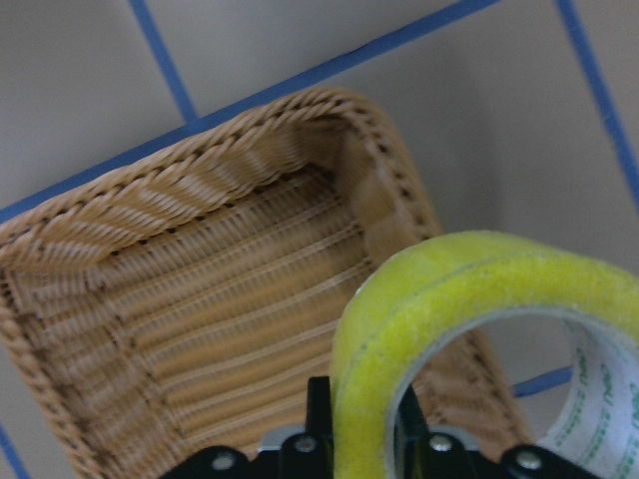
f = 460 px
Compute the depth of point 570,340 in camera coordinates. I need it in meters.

around 0.179 m

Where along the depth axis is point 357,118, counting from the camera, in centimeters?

around 22.9 cm

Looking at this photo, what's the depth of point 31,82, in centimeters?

around 30.2 cm

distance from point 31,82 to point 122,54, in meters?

around 0.065 m

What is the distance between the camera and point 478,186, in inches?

around 11.3 in

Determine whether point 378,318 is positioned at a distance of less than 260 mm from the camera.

yes

